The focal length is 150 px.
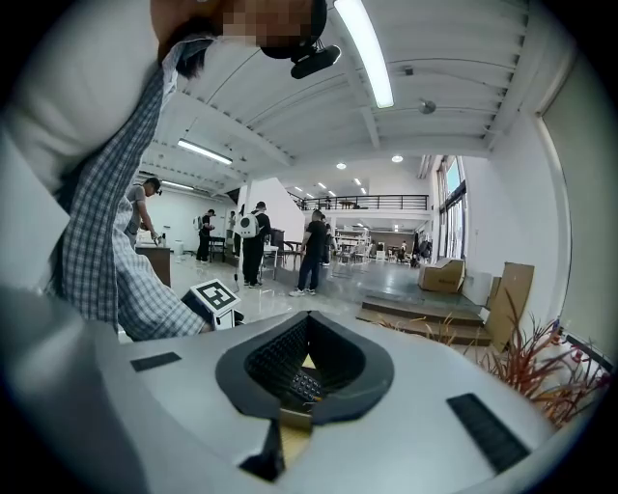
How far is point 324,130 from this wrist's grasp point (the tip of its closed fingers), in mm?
2642

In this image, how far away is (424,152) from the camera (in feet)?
5.58

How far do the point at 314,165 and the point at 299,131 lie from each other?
0.81 m

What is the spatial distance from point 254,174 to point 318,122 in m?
2.37

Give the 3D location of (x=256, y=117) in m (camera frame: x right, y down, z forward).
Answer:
(-0.765, -1.863, 1.687)

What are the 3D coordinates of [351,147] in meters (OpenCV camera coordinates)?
(0.784, -1.756, 2.318)

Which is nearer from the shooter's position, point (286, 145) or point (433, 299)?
point (433, 299)

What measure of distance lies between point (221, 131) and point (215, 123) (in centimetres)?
19.6

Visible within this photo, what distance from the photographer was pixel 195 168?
2.97 meters

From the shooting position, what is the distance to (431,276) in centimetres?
226.4

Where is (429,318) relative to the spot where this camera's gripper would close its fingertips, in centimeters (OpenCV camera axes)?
(163.6, 96.0, 141.9)

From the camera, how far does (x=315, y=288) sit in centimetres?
271.1

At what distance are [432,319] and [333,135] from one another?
3126 mm

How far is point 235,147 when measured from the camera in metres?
2.37

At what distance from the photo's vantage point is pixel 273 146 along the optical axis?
244.0 cm

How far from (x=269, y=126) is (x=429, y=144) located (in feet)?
8.26

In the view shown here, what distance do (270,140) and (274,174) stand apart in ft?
3.47

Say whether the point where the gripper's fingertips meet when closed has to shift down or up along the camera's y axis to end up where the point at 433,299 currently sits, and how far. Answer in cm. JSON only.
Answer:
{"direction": "down", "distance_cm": 86.3}

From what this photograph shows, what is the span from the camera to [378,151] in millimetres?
2089

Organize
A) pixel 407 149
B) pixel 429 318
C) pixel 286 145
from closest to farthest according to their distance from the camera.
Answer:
pixel 429 318, pixel 407 149, pixel 286 145

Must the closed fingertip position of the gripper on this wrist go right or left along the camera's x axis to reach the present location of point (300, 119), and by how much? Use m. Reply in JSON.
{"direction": "left", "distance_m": 0.106}

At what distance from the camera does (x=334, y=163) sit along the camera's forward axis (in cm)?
252.7

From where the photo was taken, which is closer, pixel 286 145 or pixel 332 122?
pixel 332 122

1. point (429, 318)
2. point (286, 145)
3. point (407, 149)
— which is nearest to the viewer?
point (429, 318)

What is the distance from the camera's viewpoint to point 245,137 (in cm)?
204.9

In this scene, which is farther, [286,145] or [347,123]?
[286,145]

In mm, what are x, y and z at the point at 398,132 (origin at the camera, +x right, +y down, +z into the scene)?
(1383, -1721, 1730)
